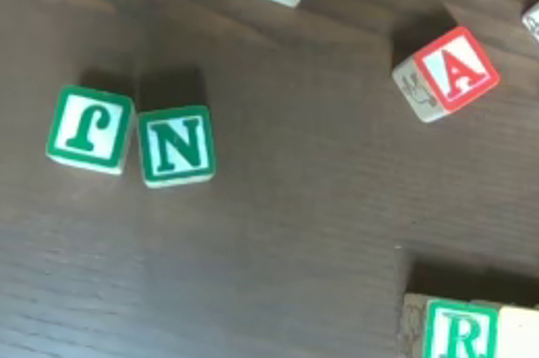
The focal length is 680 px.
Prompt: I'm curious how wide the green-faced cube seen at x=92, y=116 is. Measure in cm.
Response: 3.0cm

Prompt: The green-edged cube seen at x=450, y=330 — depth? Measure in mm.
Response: 269mm

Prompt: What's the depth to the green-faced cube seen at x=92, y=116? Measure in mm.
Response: 273mm

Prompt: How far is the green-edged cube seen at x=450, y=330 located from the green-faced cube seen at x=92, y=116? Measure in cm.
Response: 16.8cm

